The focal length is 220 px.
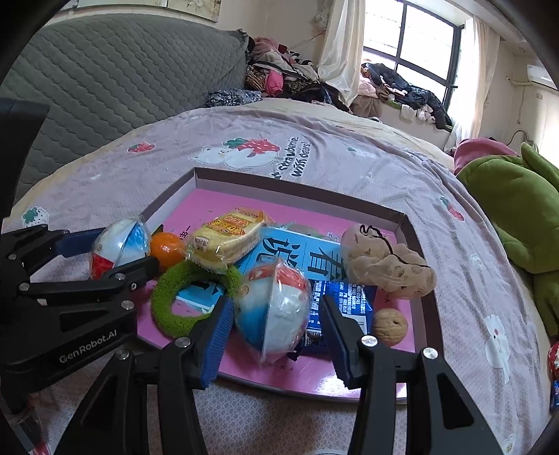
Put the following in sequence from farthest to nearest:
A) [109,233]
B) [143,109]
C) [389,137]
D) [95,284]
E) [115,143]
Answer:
[389,137], [143,109], [115,143], [109,233], [95,284]

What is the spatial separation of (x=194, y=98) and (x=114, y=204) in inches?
36.48

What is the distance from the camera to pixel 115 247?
0.123 m

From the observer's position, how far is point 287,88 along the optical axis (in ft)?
4.429

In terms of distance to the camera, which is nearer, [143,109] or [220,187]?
[220,187]

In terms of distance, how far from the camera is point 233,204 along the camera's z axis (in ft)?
0.869

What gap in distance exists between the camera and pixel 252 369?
133mm

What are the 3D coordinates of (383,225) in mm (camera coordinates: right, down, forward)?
(141, -26, 260)

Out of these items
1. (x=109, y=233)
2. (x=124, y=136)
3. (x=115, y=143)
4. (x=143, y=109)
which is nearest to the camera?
(x=109, y=233)

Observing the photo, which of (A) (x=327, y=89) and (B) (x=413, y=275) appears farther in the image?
(A) (x=327, y=89)

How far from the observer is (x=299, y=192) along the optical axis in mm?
267

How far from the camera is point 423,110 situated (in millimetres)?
1713

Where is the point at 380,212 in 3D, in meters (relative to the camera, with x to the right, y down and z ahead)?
(0.135, -0.043, 0.256)

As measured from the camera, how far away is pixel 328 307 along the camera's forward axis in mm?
103

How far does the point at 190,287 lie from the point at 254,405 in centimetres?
11.1

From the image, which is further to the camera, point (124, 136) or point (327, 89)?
point (327, 89)

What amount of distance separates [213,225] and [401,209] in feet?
0.977

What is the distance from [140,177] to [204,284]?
0.252 m

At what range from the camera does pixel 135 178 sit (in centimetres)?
29.1

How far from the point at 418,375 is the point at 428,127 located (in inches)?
114.15

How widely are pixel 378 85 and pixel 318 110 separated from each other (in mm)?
1613

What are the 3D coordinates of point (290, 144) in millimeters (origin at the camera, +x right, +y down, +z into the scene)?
(29, -226, 446)

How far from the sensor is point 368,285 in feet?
0.542
